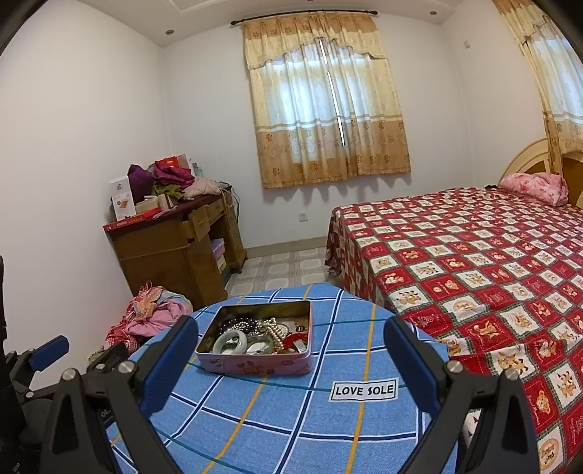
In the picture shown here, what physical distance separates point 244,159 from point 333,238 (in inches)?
48.89

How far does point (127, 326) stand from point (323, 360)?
1.216 m

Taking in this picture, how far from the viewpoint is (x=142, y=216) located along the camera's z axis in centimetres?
115.3

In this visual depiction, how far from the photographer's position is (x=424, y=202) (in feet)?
4.157

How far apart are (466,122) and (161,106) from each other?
3380 mm

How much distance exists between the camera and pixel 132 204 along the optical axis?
3.997 feet

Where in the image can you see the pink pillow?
(535,186)

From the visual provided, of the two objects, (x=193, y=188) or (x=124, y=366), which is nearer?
(x=124, y=366)

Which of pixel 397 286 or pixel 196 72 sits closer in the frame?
pixel 397 286

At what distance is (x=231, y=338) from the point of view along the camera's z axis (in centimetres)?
40.6

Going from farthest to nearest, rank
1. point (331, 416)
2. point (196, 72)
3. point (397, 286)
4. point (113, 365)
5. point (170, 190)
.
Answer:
point (196, 72)
point (170, 190)
point (397, 286)
point (331, 416)
point (113, 365)

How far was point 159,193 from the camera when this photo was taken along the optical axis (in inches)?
55.32

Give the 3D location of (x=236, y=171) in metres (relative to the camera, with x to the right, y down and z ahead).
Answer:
(-0.543, -0.663, 2.246)

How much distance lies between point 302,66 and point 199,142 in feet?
4.281

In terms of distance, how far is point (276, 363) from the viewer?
0.326 meters

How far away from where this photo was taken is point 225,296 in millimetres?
1650

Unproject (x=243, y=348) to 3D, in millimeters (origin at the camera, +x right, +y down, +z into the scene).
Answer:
(-82, 188, 360)

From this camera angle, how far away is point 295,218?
241.0 cm
